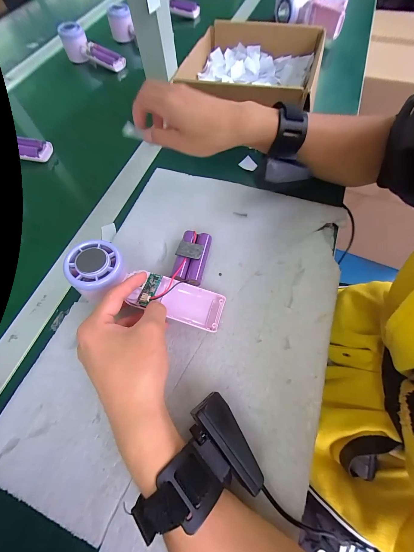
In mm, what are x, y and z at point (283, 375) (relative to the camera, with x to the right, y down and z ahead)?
(75, 97, 230)

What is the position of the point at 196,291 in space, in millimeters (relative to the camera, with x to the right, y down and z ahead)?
(-11, 17, 265)

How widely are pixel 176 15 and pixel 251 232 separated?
700 mm

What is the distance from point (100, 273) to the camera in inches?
9.10

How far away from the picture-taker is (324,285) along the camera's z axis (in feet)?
0.871

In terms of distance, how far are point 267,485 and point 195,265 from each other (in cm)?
21.0

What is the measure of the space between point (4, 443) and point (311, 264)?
0.361 metres

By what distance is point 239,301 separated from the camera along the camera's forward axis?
0.270 meters

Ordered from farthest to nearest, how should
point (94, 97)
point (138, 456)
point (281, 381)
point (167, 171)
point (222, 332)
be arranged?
point (94, 97) > point (167, 171) > point (222, 332) > point (281, 381) > point (138, 456)

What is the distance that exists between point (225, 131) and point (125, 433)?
29.7 cm

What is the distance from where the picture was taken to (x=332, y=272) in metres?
0.273

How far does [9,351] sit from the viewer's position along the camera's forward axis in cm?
26.3

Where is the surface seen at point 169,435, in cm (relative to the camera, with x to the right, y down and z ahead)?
(-2.5, 10.9, 15.9)

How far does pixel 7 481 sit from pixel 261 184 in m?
0.389

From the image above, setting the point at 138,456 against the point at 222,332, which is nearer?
the point at 138,456

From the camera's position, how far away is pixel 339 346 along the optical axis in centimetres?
35.6

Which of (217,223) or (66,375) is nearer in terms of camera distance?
(66,375)

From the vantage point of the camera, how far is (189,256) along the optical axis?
27.5cm

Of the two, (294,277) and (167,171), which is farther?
(167,171)

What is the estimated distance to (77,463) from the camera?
0.206m

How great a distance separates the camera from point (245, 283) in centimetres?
27.8

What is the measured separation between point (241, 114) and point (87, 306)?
0.908 feet

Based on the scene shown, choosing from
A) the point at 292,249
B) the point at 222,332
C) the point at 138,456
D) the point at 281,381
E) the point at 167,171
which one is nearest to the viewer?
the point at 138,456
